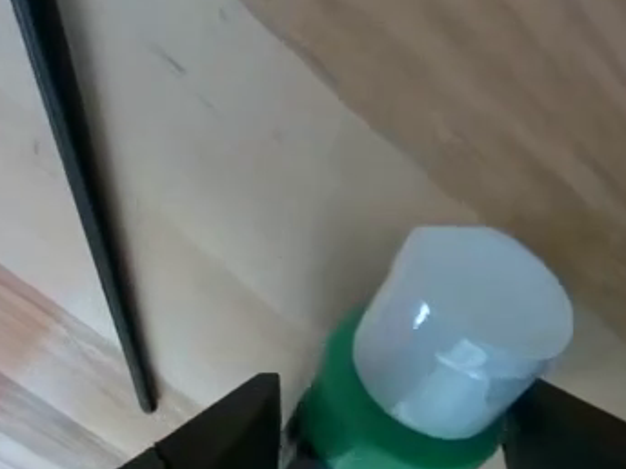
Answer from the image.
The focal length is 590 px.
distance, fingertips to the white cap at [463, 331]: 3 centimeters
